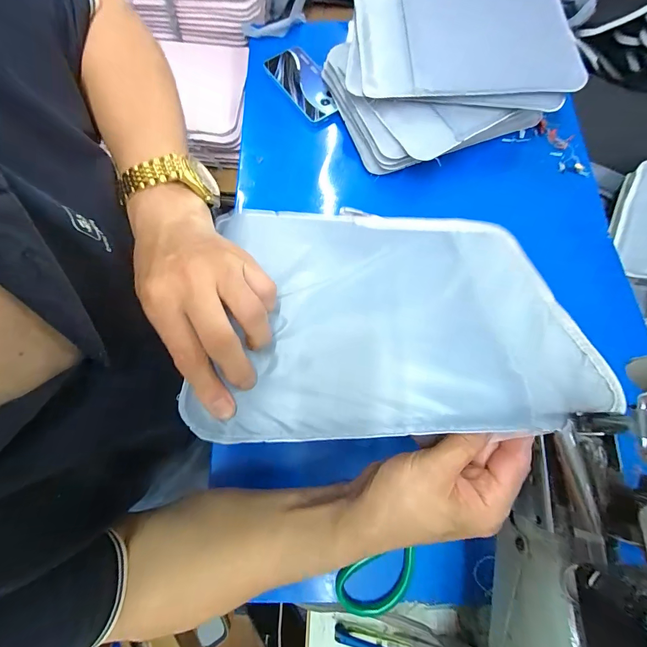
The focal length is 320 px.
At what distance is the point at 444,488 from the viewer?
0.672 ft

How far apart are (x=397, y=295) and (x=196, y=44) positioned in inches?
28.86

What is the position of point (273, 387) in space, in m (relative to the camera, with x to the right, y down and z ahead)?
(-0.035, 0.045, 0.224)

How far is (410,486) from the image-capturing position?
20.7 centimetres

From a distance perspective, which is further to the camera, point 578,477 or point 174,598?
point 174,598

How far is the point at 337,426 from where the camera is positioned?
214 millimetres

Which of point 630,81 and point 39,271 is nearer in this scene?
point 39,271

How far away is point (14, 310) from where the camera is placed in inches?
7.27

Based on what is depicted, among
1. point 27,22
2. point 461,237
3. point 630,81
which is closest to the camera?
point 27,22

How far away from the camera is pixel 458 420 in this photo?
21.0 cm

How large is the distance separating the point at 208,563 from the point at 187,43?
0.871m

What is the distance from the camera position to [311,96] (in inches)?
21.09

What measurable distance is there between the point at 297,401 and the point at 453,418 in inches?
4.12

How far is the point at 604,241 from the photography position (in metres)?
0.467

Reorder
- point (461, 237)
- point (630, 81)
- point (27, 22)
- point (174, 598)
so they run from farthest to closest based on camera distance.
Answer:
point (630, 81) → point (461, 237) → point (174, 598) → point (27, 22)

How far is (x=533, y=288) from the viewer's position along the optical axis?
28.7 cm

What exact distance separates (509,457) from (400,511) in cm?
8.3

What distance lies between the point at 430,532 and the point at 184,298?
211 mm

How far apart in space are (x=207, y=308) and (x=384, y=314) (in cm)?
13.6

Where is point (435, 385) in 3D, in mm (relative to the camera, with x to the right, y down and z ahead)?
(77, 43, 219)

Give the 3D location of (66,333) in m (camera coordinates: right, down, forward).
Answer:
(-0.163, 0.006, 0.202)

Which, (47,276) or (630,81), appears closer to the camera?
(47,276)

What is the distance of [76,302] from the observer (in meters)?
0.196
